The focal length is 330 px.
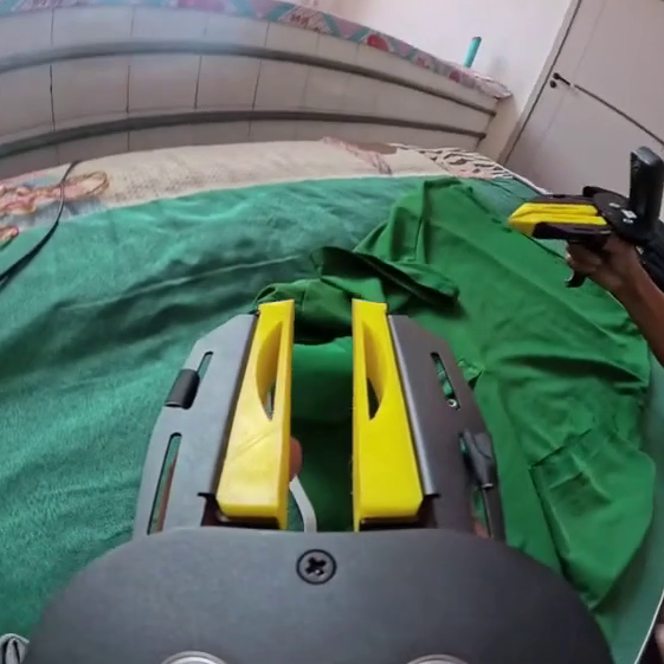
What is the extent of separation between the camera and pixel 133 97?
1.009m

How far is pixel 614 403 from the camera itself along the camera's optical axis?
53.4cm

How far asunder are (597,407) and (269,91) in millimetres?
1817

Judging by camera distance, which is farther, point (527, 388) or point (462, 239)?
point (462, 239)

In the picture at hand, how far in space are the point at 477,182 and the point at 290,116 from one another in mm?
1103

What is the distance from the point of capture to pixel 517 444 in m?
0.387

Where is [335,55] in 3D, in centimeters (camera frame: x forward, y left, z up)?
(143.4, -2.5, 150.4)

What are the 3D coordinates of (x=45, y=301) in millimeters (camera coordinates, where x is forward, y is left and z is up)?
(333, 369, 34)

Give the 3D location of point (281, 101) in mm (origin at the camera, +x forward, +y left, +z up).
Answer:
(1485, 267, 1209)

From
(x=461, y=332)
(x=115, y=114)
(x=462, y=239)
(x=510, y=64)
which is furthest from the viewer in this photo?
(x=510, y=64)

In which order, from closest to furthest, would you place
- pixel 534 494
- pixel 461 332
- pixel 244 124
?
pixel 534 494, pixel 461 332, pixel 244 124

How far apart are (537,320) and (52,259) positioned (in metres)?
0.874

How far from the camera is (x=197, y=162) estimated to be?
0.710 meters

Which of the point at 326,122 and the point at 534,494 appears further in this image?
the point at 326,122

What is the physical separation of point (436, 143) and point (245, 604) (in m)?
3.239

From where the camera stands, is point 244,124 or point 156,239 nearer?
point 156,239

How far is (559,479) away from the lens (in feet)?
1.198

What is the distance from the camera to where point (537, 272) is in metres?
0.764

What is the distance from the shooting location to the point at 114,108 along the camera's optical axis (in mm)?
989

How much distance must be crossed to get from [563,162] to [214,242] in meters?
3.775

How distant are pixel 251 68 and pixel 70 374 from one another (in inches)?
62.28

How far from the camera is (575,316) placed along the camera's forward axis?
2.254ft

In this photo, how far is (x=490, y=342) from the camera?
51.2 centimetres
